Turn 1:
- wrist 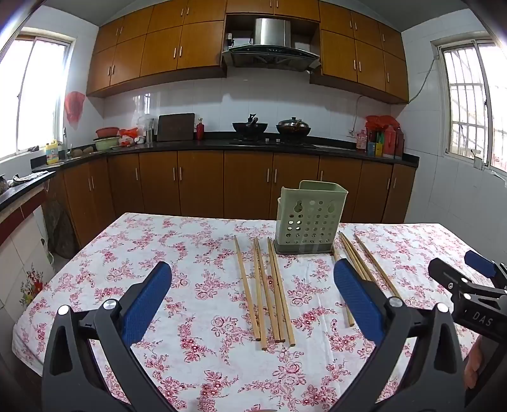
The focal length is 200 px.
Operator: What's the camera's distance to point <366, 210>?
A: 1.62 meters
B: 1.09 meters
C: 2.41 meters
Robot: A
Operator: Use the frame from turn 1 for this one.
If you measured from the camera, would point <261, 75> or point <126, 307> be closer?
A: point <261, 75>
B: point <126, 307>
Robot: B
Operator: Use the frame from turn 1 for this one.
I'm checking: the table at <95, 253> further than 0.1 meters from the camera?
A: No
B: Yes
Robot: B
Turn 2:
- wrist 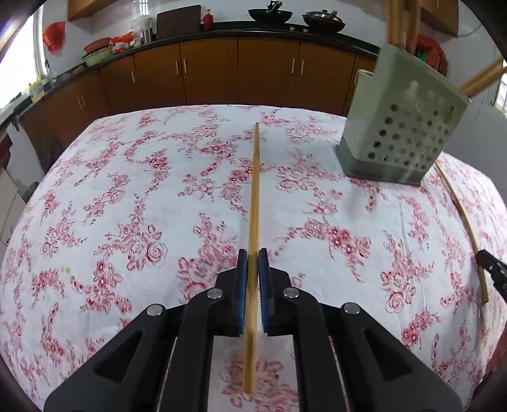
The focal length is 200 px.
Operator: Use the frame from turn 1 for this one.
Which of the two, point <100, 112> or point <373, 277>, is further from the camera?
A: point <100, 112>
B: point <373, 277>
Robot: A
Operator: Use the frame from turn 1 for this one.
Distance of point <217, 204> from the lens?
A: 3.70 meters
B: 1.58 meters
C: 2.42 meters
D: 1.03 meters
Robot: B
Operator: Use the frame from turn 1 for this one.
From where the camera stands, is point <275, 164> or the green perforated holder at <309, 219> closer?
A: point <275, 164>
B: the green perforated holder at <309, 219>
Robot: B
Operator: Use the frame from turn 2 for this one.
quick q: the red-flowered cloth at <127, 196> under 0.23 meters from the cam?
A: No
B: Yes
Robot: B
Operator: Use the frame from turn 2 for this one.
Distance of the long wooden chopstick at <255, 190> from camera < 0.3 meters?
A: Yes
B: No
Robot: A
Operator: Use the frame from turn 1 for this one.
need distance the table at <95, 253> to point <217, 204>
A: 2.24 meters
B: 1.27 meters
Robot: B
